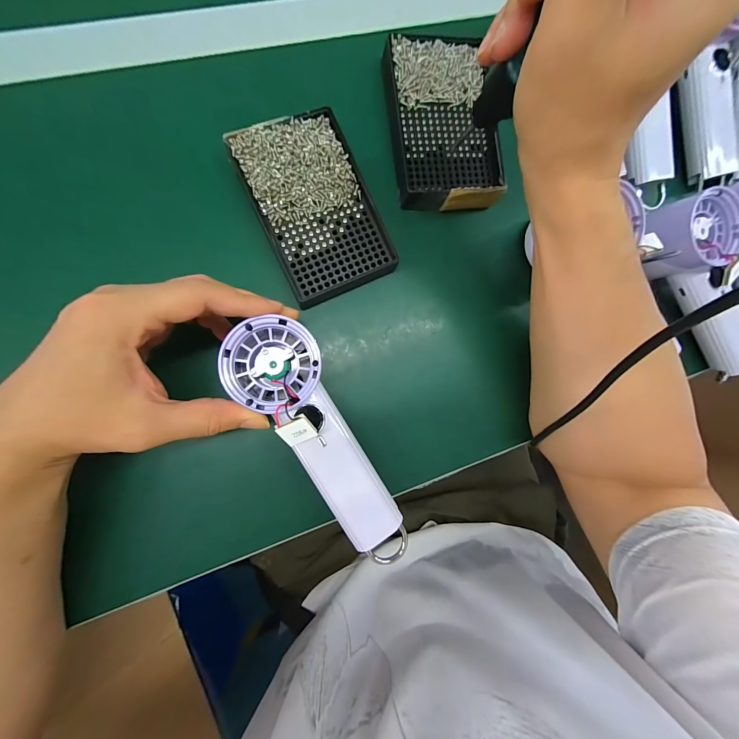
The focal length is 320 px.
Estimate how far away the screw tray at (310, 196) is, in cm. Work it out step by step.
Endpoints: (274, 119), (351, 289)
Physical span ~ 14.9 cm
Span in the image = sqrt((351 - 274)**2 + (289 - 119)**2) = 187 px
Distance from the camera = focal length * physical span / span in the image = 320 * 14.9 / 187 = 25.5 cm
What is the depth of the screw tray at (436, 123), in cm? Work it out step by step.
Endpoints: (431, 36), (455, 211)
Physical span ~ 15.2 cm
Span in the image = sqrt((455 - 431)**2 + (211 - 36)**2) = 177 px
Distance from the camera = focal length * physical span / span in the image = 320 * 15.2 / 177 = 27.5 cm
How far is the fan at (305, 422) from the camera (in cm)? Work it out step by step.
Endpoints: (228, 332), (406, 547)
Physical span ~ 19.2 cm
Span in the image = sqrt((406 - 228)**2 + (547 - 332)**2) = 279 px
Distance from the camera = focal length * physical span / span in the image = 320 * 19.2 / 279 = 22.0 cm
